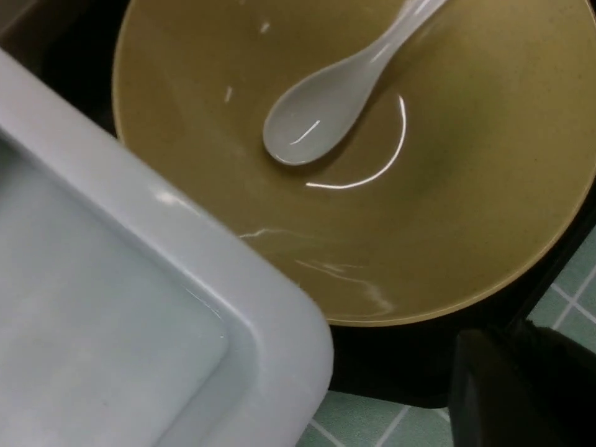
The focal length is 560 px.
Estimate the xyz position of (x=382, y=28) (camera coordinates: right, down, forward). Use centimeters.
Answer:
(4.8, -11.1, 32.2)

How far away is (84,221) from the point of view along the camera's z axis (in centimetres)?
31.9

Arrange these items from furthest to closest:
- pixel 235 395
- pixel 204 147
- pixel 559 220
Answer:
1. pixel 204 147
2. pixel 559 220
3. pixel 235 395

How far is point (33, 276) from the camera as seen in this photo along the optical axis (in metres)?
0.314

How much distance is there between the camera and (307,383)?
0.175 m

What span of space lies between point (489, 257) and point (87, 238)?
216mm

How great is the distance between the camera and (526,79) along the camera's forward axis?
0.941 ft

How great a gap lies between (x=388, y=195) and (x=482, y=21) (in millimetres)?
104

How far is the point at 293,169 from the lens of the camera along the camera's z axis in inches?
12.65

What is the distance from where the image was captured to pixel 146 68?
0.264 meters

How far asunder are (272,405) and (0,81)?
13.9 centimetres

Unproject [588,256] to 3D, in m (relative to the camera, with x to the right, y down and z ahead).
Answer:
(0.169, 0.019, 0.330)

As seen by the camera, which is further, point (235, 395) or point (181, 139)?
point (181, 139)

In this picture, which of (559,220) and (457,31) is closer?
(559,220)

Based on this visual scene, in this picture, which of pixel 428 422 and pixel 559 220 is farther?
pixel 428 422

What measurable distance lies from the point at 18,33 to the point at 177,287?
14.9cm

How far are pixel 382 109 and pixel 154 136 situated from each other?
0.450 feet

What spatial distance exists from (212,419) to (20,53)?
0.721 feet

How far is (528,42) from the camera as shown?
28.6 cm

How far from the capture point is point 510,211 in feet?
0.883

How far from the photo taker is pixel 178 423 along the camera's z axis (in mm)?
295

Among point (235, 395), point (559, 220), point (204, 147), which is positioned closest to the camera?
point (235, 395)

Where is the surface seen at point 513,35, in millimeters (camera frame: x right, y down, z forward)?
(110, -97, 291)
